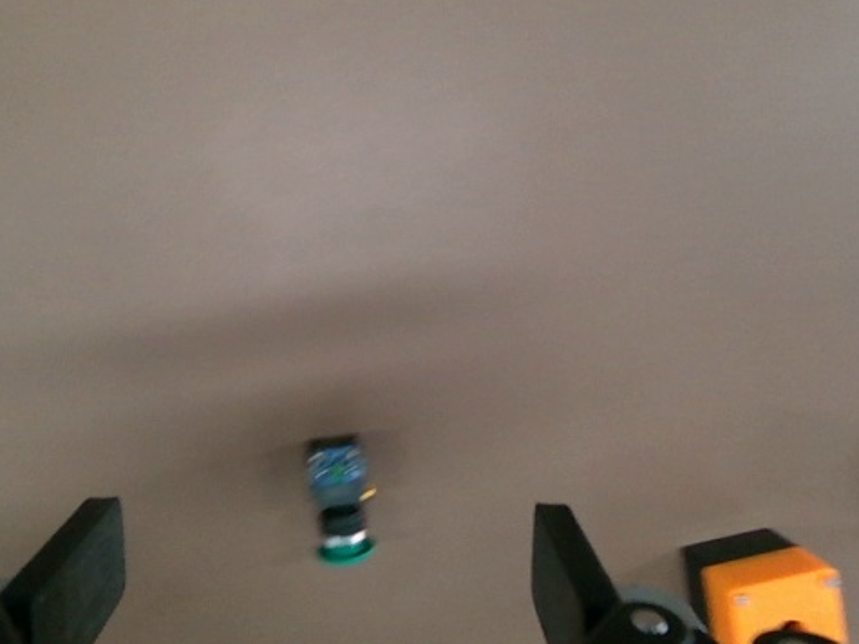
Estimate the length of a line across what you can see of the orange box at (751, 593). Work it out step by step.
Physical span ≈ 9.7 cm
Opposite edges: (691, 602), (841, 582)
Span in the image = sqrt((841 - 691)^2 + (602 - 582)^2) = 151 px
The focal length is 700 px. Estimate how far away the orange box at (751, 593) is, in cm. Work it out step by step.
Distance = focal length * physical span / span in the image = 700 * 9.7 / 151 = 45.0 cm
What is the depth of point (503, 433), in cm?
49.0
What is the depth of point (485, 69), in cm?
47.1
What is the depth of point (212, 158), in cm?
46.1
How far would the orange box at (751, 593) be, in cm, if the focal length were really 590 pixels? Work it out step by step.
Distance = focal length * physical span / span in the image = 590 * 9.7 / 151 = 37.9 cm
